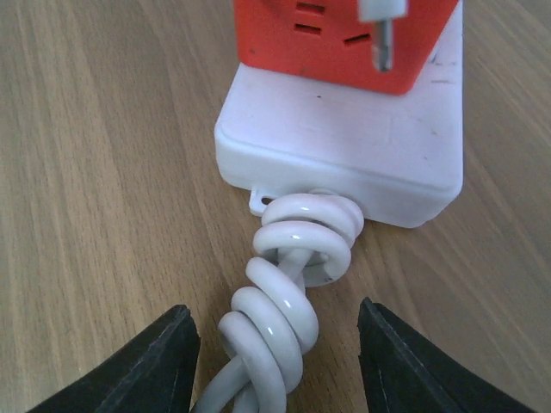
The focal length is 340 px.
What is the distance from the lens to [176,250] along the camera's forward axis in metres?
0.116

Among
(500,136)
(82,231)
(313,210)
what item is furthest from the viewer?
(500,136)

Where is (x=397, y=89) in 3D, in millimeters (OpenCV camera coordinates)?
(39, -38, 108)

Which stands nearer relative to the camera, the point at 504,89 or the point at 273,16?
the point at 273,16

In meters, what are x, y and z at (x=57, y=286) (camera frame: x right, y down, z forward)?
(-0.072, 0.025, 0.109)

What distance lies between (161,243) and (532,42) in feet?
0.684

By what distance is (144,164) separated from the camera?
0.129m

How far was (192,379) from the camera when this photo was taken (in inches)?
3.66

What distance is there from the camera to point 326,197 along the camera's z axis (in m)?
0.098

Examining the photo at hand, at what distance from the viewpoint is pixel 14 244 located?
11.3 cm

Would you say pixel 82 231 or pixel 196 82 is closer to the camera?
pixel 82 231

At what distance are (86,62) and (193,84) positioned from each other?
0.049 meters

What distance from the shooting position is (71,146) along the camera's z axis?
130mm

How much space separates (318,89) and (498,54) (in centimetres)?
12.1

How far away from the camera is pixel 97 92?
0.465ft

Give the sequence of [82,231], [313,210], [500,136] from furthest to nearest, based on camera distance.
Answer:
1. [500,136]
2. [82,231]
3. [313,210]

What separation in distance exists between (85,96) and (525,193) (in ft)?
0.612

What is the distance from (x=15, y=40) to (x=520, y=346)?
0.237 metres

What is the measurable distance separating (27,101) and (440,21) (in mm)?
155

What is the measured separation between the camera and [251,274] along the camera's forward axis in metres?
0.092

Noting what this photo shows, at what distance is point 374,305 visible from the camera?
87mm

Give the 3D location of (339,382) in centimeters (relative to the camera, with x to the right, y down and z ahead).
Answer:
(1.9, 5.4, 10.3)

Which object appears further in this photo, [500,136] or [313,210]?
[500,136]
